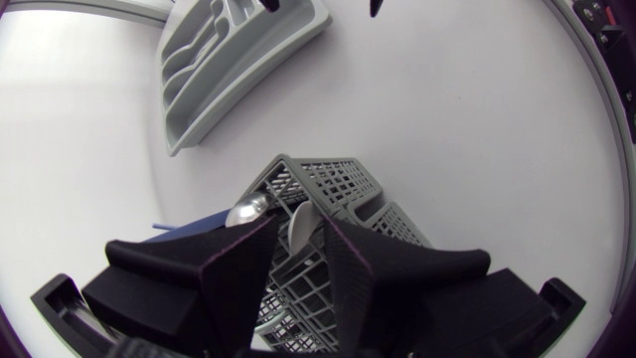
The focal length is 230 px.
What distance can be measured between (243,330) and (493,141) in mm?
233

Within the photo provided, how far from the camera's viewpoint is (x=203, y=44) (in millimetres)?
381

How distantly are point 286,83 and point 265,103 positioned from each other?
4.3 cm

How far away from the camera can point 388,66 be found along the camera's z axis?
211 mm

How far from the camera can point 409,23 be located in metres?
0.192

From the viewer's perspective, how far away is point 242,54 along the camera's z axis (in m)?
0.313

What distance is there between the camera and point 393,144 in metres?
0.214

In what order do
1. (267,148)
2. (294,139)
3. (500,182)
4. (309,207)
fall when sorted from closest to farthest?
(309,207)
(500,182)
(294,139)
(267,148)

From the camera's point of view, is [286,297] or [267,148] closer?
[286,297]

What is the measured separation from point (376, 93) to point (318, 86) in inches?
2.81

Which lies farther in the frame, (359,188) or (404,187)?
(404,187)

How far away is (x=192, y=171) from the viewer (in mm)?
420

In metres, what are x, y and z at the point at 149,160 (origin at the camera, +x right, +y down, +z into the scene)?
(-0.507, -0.005, 0.590)

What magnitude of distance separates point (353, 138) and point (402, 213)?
93 mm

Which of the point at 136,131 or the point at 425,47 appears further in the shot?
the point at 136,131

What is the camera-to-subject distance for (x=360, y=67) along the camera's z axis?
227 mm

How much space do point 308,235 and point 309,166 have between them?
1.90 inches

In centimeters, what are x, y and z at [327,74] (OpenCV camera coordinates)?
(2.2, -10.3, 24.9)

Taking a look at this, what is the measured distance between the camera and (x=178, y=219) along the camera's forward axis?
48.0cm

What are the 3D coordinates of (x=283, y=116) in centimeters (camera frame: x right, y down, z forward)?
(-3.2, -5.8, 28.5)

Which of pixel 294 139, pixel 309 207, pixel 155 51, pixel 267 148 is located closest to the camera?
pixel 309 207

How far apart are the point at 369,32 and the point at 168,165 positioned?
531 millimetres

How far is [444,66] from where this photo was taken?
0.179 meters
